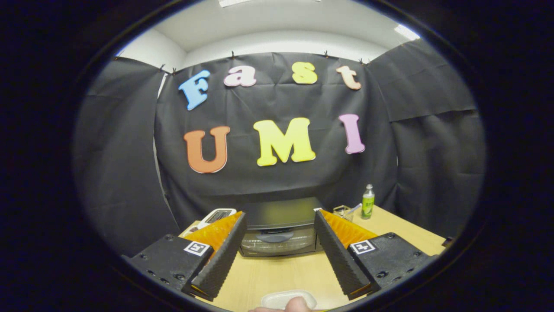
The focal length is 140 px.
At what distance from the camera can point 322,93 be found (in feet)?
2.805

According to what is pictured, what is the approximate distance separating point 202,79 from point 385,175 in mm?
1601

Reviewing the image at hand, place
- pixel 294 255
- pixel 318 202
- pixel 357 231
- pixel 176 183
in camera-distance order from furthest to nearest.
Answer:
pixel 176 183 → pixel 318 202 → pixel 294 255 → pixel 357 231

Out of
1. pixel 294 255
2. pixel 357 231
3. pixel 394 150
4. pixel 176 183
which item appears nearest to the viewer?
pixel 357 231

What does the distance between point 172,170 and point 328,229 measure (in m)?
0.943

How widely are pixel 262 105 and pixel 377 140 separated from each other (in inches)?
34.23

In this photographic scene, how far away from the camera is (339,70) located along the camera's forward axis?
2.801 feet

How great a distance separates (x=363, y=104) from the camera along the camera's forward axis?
845 millimetres

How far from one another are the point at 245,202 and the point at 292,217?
42.0 cm

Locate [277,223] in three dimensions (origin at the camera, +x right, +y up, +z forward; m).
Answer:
(-0.010, -0.232, 0.385)

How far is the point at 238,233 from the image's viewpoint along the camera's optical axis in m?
0.106

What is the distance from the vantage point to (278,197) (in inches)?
30.71

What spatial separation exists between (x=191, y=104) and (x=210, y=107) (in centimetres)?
16.1

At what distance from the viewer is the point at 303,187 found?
799 millimetres

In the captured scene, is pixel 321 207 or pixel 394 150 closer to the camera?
pixel 321 207

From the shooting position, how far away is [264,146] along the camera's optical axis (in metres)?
0.797

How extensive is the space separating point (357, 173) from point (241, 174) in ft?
2.453

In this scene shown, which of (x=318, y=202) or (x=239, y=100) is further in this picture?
(x=239, y=100)

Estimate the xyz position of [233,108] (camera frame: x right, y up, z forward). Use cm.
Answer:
(-29.2, 35.0, 78.1)

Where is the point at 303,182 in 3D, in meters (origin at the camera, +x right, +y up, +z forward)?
(0.133, -0.163, 0.802)

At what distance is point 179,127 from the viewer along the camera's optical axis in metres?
0.710

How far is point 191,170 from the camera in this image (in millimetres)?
722

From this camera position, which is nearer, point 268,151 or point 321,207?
point 321,207
